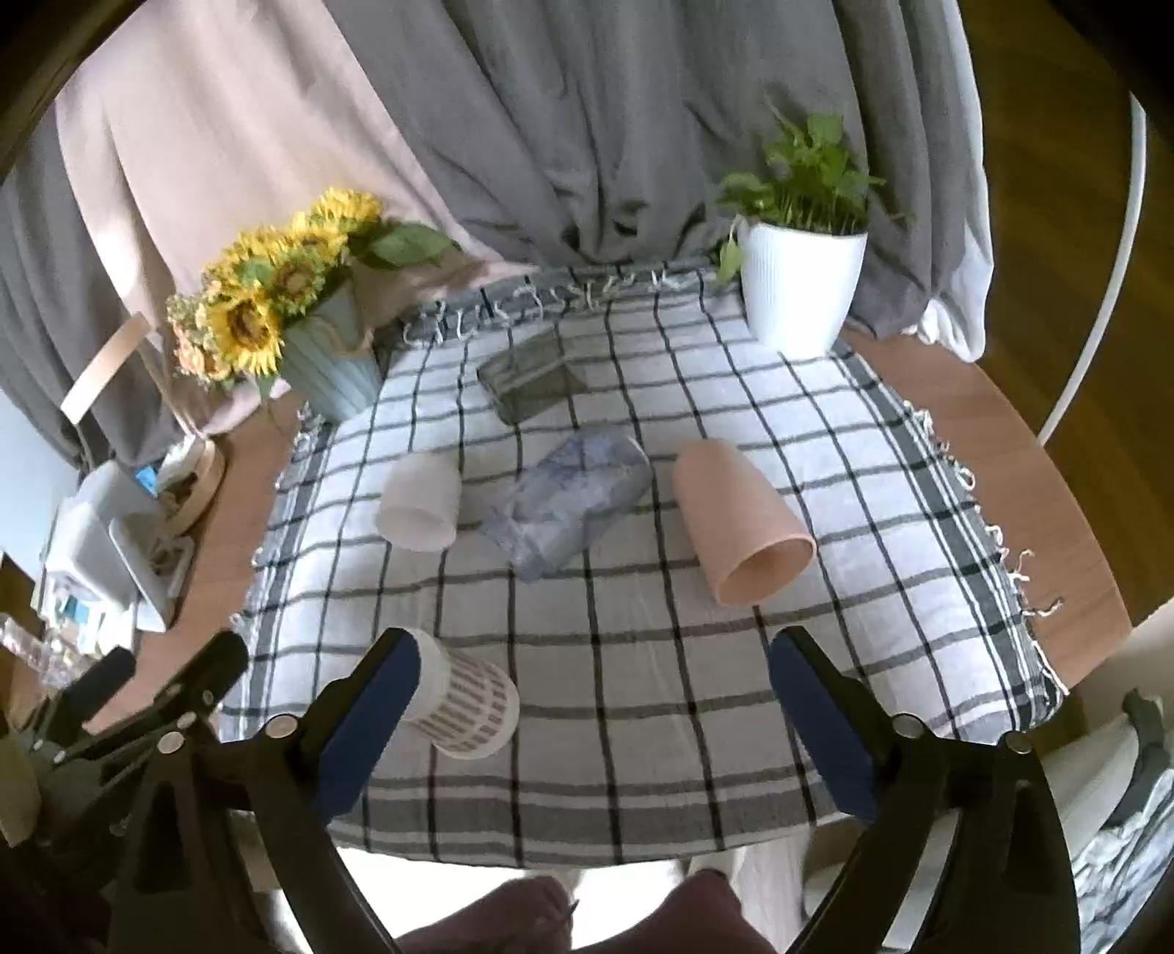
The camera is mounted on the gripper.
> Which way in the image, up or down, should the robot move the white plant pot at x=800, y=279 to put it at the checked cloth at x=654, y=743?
down
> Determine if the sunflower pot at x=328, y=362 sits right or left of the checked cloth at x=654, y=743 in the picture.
left
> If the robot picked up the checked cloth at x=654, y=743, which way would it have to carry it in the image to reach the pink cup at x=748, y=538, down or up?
up
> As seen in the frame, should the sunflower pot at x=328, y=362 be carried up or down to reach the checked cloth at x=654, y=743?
down
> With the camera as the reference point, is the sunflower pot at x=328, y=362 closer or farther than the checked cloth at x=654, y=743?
farther
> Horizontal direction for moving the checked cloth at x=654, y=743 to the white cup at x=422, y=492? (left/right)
left
